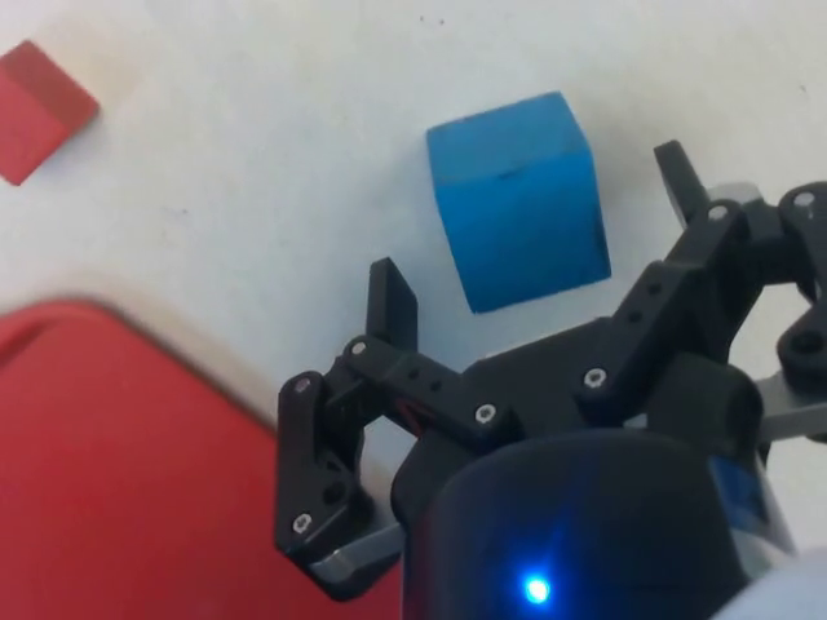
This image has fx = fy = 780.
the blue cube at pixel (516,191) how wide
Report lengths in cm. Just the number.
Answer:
4.7
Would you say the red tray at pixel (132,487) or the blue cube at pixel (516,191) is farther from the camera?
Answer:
red tray
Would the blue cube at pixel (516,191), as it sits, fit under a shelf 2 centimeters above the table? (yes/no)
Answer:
No.
